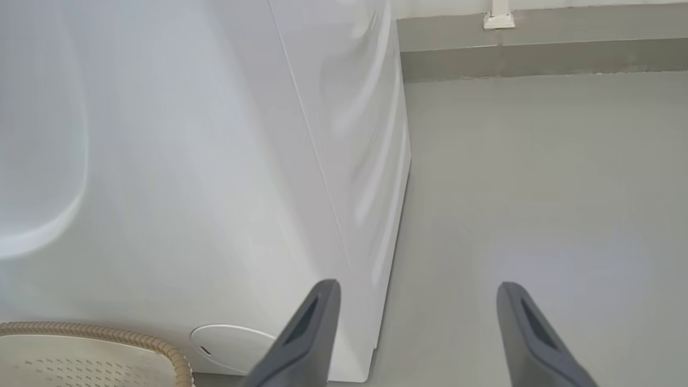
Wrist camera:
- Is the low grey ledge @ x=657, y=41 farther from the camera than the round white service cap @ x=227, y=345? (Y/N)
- Y
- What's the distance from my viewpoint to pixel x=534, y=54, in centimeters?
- 83.2 cm
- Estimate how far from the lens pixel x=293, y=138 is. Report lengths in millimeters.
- 245 mm
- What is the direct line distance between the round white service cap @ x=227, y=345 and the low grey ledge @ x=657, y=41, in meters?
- 0.949 m
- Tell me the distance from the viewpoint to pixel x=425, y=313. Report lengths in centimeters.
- 46.0 cm
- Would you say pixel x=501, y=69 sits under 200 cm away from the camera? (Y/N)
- Y
